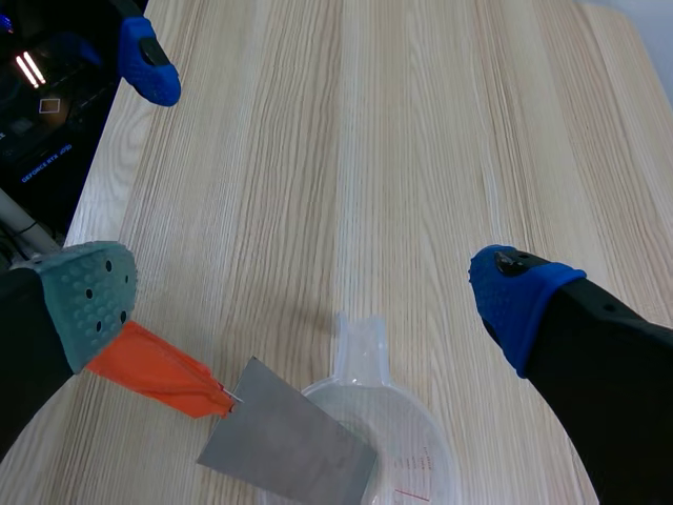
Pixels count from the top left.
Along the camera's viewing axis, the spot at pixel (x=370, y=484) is 26.3 centimetres out.
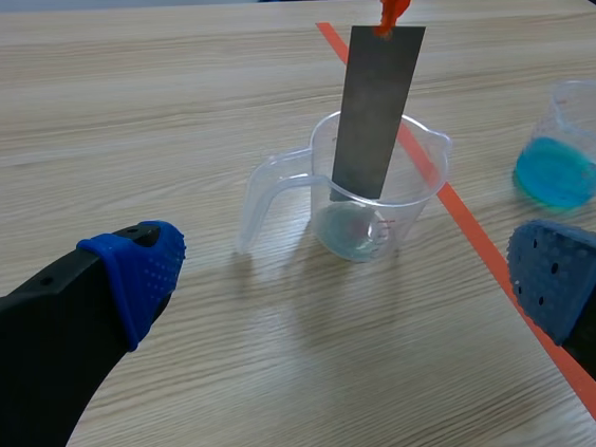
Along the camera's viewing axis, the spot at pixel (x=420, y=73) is 49.7 centimetres out.
